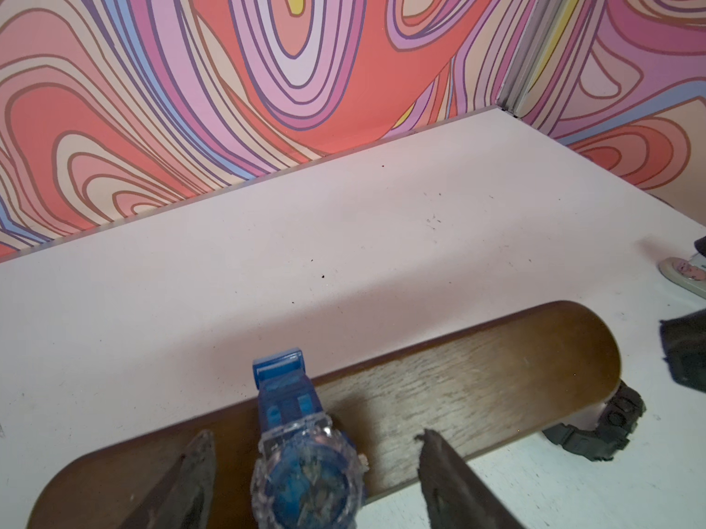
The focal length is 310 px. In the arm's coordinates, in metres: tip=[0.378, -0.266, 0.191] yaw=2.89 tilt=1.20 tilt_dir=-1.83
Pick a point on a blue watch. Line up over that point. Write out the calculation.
Blue watch: pixel (308, 491)
Going straight down, the gripper lands at: (315, 453)
Offset right in the picture ≈ -0.002 m
Offset up in the picture ≈ -0.009 m
Picture right, in the arm's axes = (cos(yaw), sin(yaw)) = (cos(2.89), sin(2.89)) = (-0.969, 0.249)
Picture up, in the arm's axes = (-sin(yaw), cos(yaw)) = (-0.249, -0.969)
Move = offset right × picture right + offset up × picture up = -0.002 × (-0.969, 0.249) + (-0.009) × (-0.249, -0.969) = (0.004, 0.008) m
Goal = tip + move = (0.378, -0.266) + (0.004, 0.008) = (0.382, -0.258) m
Distance to move = √(0.004² + 0.008²) = 0.009 m
Lined up before the move (within 0.02 m)? 0.009 < 0.02, so yes
